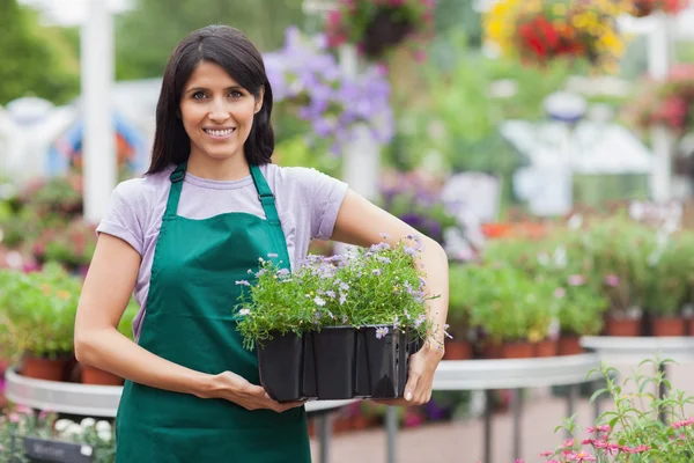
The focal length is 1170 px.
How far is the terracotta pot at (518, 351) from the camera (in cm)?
426.8
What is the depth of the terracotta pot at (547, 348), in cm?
436.7
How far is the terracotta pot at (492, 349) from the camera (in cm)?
430.1
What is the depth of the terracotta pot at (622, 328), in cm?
494.1
